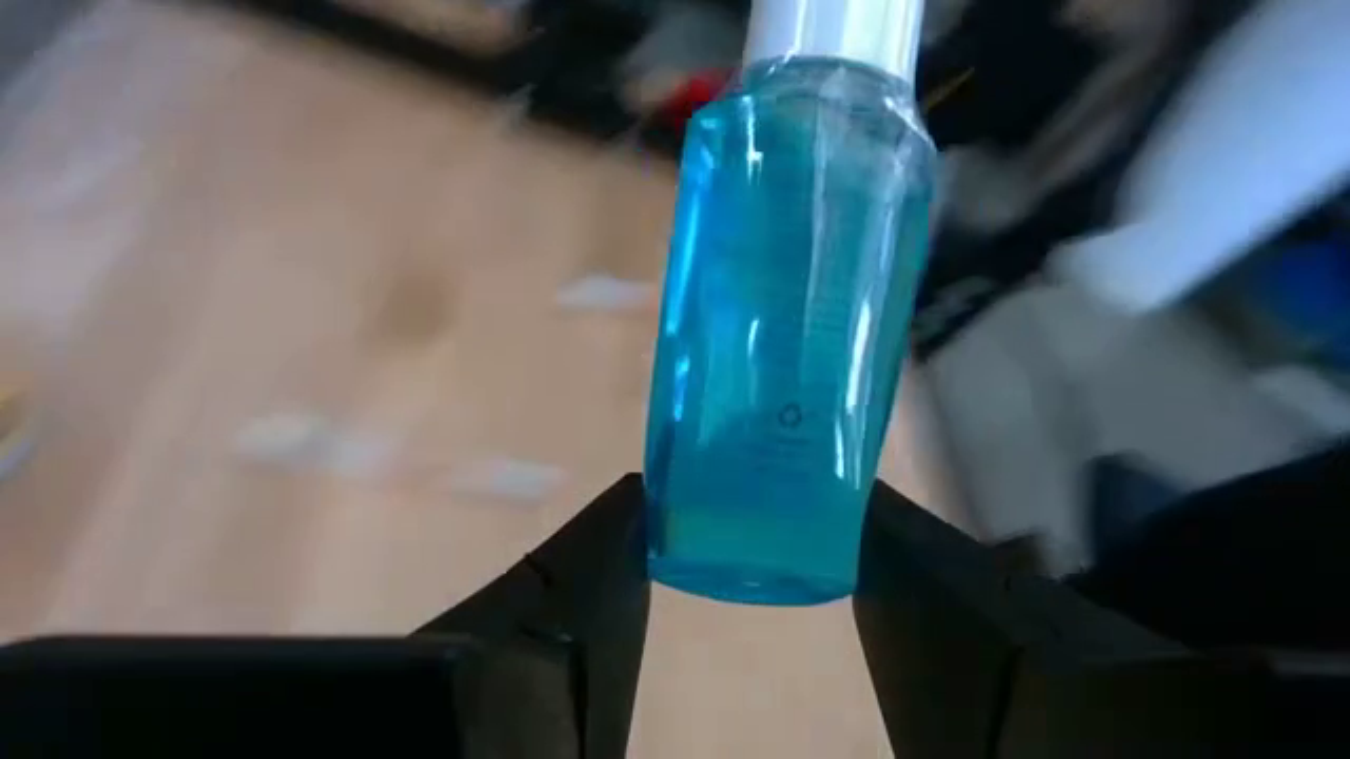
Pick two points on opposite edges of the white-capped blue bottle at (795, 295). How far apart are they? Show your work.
Physical size ≈ 3.2 cm
Edge pixels: (668, 278), (910, 312)
Size in pixels = √((910 - 668)² + (312 - 278)²) = 244 px
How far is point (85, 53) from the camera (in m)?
0.475
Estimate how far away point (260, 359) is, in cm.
39.9
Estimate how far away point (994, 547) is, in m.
0.548
